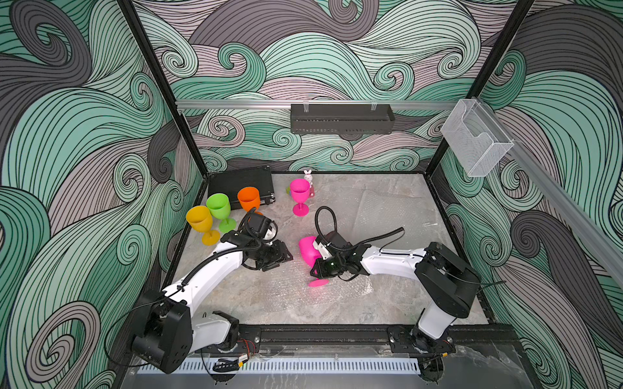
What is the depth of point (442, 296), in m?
0.465
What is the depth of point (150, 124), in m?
0.853
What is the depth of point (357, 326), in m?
0.780
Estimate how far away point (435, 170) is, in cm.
122.6
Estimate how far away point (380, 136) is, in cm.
111.8
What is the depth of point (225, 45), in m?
0.822
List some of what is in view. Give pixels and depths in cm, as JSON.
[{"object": "yellow wine glass wrapped", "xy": [199, 217], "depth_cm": 86.1}, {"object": "black front mounting rail", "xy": [499, 335], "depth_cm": 74.4}, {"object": "small bunny figurine", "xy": [307, 175], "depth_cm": 112.0}, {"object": "black hard case", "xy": [225, 182], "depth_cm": 126.2}, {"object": "white slotted cable duct", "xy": [254, 366], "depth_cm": 70.7}]
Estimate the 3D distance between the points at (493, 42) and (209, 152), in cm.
123.4
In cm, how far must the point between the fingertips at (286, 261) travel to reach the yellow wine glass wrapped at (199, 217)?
35.5
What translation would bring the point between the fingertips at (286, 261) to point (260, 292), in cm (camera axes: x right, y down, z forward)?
-9.7, 12.2, 2.6
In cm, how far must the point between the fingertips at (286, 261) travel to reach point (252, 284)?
17.0
